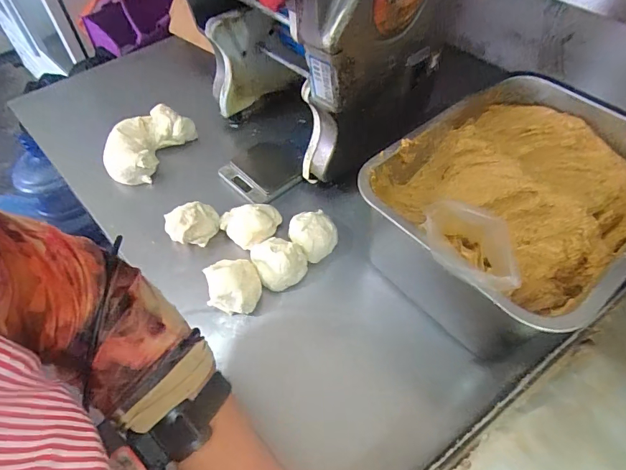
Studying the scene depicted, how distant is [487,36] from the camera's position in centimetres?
81.7

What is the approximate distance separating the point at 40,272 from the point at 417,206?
414 mm

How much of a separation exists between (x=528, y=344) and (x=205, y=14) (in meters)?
0.615

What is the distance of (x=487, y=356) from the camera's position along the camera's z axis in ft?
1.572

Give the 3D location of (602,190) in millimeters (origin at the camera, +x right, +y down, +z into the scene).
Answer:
(359, -56, 505)

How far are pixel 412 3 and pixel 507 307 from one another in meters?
0.365

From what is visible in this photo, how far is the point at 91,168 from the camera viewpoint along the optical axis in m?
0.821

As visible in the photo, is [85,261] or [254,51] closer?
[85,261]

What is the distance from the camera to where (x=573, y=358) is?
0.439m

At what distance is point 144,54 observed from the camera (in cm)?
85.1

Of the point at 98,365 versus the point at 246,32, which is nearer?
the point at 98,365

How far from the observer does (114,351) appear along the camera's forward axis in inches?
11.75

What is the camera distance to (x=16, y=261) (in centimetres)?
24.9

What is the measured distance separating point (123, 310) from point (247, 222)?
0.271 m

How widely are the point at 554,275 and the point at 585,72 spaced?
0.484 metres

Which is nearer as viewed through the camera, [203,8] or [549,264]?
[549,264]

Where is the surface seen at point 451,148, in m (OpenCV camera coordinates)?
(0.182, -0.114, 0.535)

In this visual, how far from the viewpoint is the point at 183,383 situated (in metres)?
0.312

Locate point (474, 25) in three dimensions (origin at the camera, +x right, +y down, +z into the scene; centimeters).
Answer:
(31.5, -40.7, 79.2)

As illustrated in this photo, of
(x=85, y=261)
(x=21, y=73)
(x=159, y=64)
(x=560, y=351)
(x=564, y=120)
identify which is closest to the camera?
(x=85, y=261)

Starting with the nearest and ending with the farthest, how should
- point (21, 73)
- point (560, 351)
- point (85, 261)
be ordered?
point (85, 261), point (560, 351), point (21, 73)

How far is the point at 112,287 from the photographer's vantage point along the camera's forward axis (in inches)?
12.30

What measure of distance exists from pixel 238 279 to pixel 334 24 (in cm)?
30.7
